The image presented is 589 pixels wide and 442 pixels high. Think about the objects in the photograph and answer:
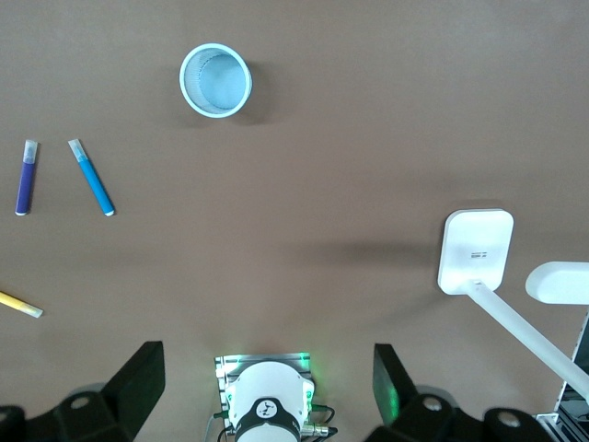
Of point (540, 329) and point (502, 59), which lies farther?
point (540, 329)

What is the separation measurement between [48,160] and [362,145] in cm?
51.6

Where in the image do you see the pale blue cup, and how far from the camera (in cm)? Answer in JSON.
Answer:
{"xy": [214, 81], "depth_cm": 54.1}

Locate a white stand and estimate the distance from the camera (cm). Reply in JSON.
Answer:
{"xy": [475, 250], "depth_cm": 64.1}

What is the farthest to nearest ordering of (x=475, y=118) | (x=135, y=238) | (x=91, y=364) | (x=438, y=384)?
(x=438, y=384), (x=91, y=364), (x=135, y=238), (x=475, y=118)

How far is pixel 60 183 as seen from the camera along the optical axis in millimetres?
593

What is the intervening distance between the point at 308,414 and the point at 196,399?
0.250 meters

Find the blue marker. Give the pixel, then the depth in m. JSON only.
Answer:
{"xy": [90, 177], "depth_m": 0.582}

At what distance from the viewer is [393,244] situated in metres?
0.656

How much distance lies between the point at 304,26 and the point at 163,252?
1.458 feet

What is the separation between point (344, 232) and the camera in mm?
644

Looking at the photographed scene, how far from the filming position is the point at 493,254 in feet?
2.116

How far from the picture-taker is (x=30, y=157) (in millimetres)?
566

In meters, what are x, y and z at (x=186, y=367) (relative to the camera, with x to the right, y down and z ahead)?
(-0.230, 0.303, 0.739)

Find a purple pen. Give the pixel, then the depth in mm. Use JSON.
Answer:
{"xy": [28, 177], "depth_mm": 578}

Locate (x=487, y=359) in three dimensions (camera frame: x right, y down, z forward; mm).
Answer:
(411, 296, 762)

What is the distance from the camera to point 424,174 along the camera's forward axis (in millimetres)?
611

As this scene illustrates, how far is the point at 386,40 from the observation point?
0.535m

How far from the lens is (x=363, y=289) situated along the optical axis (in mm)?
687

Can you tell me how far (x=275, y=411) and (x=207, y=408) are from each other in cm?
23.4

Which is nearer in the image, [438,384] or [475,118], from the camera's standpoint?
[475,118]
